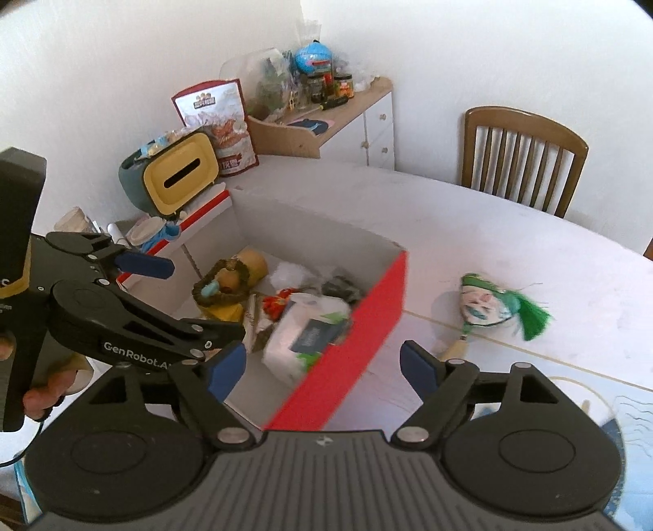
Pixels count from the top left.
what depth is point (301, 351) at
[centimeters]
Its depth is about 26.3 cm.
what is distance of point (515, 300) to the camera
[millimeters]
Around 306 mm.
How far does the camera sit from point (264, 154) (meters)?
0.713 m.
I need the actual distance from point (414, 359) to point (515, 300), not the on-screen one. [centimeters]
They're about 27.3 cm apart.
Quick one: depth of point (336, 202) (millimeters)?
I'd say 526 mm.
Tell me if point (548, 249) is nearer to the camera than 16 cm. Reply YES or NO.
NO.
